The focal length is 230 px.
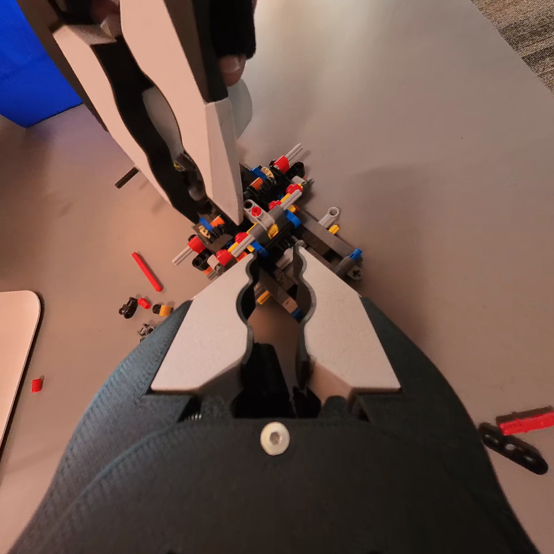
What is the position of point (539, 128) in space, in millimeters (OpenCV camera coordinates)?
(158, -90, 140)

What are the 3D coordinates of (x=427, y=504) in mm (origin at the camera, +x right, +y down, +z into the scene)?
(26, 40, 41)

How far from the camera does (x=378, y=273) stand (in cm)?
14.4

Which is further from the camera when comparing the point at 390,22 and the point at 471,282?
the point at 390,22

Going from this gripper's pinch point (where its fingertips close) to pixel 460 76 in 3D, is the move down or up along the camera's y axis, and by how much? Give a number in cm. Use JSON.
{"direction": "up", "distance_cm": 12.7}

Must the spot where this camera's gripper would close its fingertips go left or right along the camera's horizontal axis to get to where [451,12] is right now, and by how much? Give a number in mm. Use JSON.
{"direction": "right", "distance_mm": 137}

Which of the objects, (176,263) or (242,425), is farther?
(176,263)

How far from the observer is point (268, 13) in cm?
24.7

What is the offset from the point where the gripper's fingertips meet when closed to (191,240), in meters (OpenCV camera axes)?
(-0.057, -0.008, 0.002)

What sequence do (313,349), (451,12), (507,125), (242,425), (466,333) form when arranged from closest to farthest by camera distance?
(242,425)
(313,349)
(466,333)
(507,125)
(451,12)

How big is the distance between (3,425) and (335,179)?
1.063 feet

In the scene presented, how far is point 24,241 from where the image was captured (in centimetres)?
25.5

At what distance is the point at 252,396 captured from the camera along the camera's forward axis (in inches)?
5.57

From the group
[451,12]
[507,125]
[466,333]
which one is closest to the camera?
[466,333]

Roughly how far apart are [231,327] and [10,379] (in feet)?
0.828

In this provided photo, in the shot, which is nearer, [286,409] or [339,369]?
[339,369]

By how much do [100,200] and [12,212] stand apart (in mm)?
141

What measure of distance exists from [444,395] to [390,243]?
10.4 cm

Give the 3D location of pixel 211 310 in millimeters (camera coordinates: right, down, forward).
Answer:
(-25, 13, 88)

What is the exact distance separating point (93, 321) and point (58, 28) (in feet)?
0.603

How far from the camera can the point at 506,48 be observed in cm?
16.1

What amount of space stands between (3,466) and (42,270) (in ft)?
0.537

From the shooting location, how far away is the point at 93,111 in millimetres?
124

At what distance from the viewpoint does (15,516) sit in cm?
16.5

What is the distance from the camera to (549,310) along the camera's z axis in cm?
11.6

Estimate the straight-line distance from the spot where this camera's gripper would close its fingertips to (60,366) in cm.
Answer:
20.4

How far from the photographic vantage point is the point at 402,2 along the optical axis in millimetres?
199
